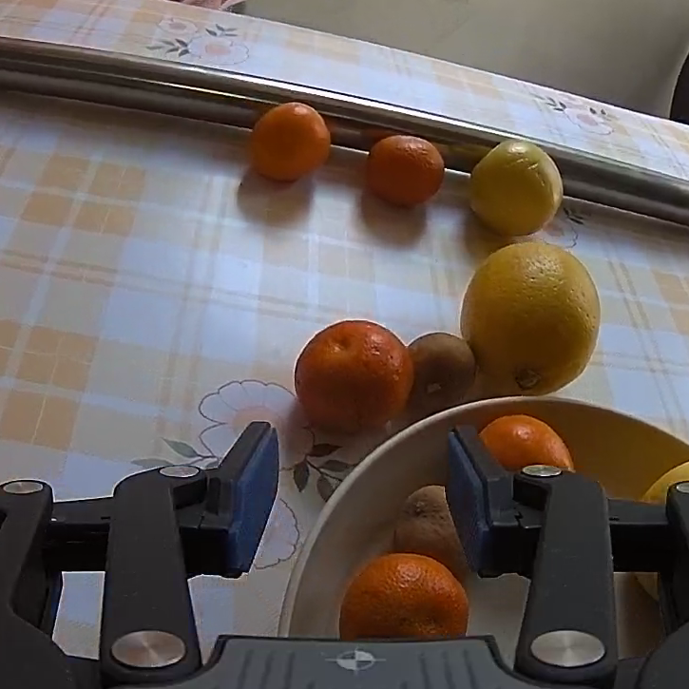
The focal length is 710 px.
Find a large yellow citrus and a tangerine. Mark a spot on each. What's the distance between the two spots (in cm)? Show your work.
Large yellow citrus: pixel (531, 300), depth ~ 24.8 cm
Tangerine: pixel (399, 596), depth ~ 16.6 cm
Difference in the image plane ~ 8.8 cm
Depth difference = 24.8 - 16.6 = 8.2 cm
Straight-line distance = sqrt(difference in the image plane**2 + depth difference**2) = sqrt(8.8**2 + 8.2**2) = 12.0 cm
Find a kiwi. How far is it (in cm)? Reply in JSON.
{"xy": [442, 360], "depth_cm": 24.8}
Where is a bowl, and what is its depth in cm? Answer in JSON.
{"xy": [621, 450], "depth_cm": 24.1}
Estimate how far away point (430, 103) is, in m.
0.440
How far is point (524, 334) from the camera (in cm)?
24.5
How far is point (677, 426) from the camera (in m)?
0.286
